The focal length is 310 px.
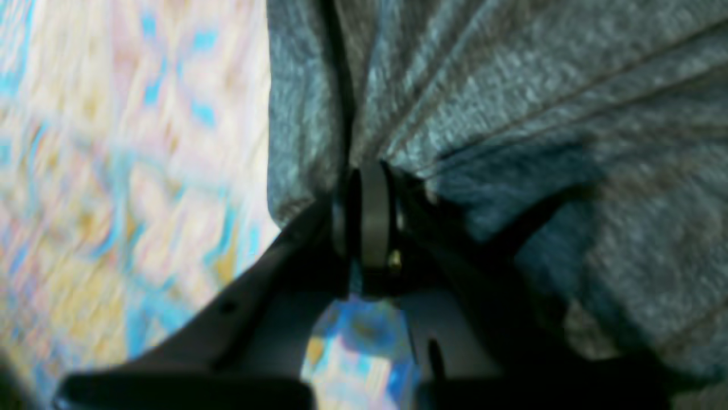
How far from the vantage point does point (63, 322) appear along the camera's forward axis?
226 mm

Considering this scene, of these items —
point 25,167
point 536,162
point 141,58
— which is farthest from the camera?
point 25,167

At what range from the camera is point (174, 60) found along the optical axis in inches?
4.59

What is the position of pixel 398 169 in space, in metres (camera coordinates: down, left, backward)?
(-0.013, -0.009, -0.101)

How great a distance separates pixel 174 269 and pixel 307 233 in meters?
0.11

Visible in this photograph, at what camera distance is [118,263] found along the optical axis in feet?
0.57

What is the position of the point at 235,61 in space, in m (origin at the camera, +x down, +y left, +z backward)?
(-0.051, 0.047, -0.107)

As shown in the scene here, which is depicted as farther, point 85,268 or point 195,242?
point 85,268

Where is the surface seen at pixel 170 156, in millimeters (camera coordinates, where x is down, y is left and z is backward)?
(-22, 86, -132)

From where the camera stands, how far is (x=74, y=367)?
0.24 meters

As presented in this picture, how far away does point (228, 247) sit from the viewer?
135 mm

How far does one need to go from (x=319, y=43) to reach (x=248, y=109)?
36mm

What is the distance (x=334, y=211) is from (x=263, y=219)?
4.6cm

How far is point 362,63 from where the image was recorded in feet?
0.31

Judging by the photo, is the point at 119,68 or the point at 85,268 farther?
the point at 85,268

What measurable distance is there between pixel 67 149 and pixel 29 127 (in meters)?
0.03

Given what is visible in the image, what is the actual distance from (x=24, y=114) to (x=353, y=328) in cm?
21.2

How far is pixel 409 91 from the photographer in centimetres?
9.3

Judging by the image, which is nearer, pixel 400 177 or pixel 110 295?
pixel 400 177

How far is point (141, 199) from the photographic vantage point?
14.9 cm

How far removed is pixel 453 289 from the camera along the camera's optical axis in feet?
0.21

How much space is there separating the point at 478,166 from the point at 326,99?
0.05 m

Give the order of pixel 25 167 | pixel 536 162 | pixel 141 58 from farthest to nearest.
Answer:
1. pixel 25 167
2. pixel 141 58
3. pixel 536 162
